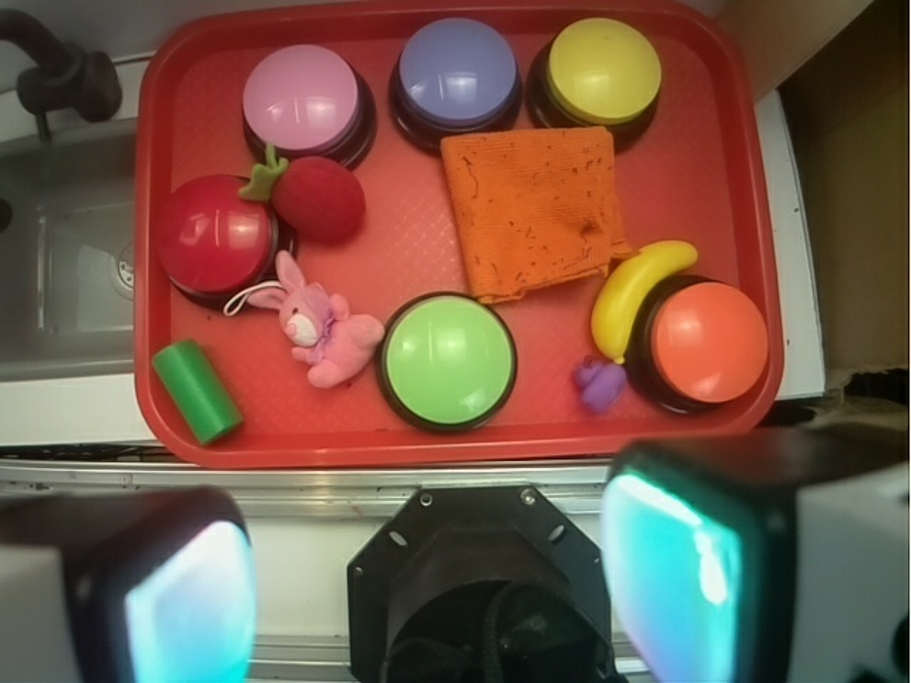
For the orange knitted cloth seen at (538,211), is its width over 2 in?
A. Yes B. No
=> A
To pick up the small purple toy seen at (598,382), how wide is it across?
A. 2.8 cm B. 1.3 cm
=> A
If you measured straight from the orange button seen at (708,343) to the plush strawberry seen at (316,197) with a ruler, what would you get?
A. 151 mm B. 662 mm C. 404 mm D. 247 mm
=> D
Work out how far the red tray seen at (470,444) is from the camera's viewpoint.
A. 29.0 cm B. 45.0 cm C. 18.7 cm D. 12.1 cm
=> A
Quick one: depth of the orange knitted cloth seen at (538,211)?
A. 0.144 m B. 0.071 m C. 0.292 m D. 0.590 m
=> C
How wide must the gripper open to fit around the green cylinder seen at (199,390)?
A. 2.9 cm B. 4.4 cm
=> A
